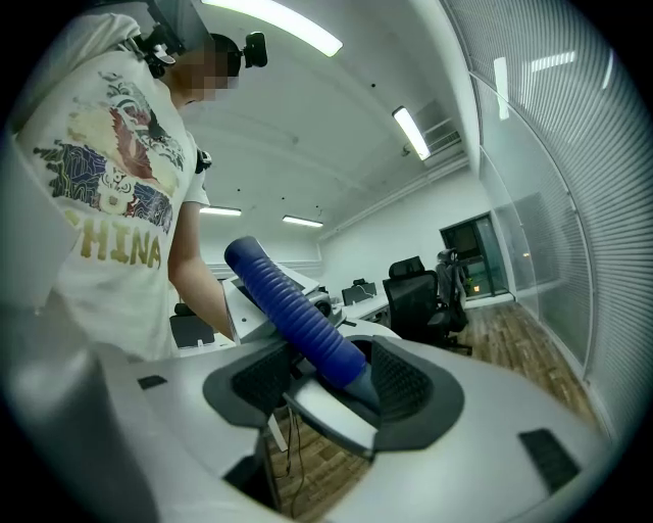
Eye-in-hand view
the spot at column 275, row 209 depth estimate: 4159 millimetres
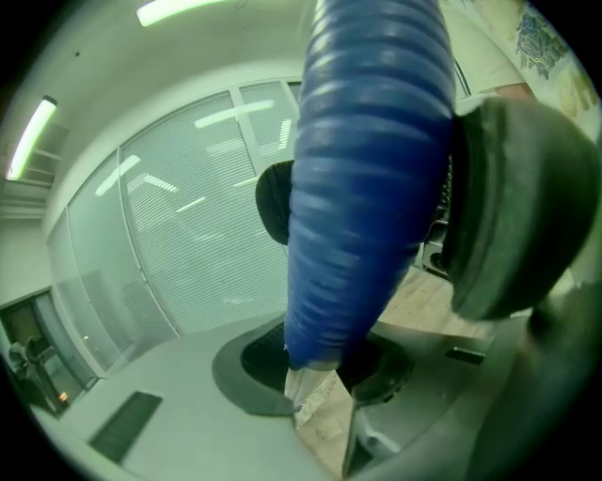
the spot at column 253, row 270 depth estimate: 1032 millimetres
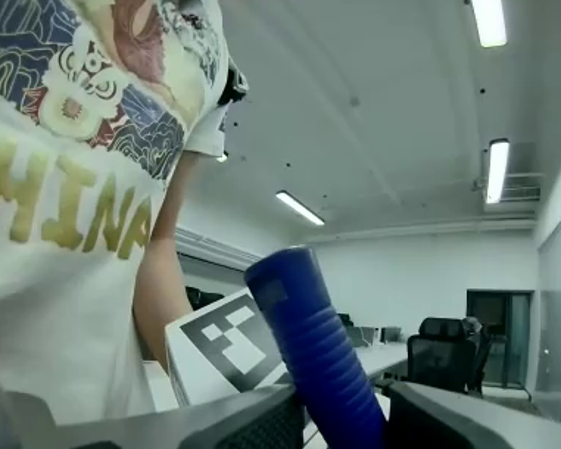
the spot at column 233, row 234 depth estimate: 4776 millimetres
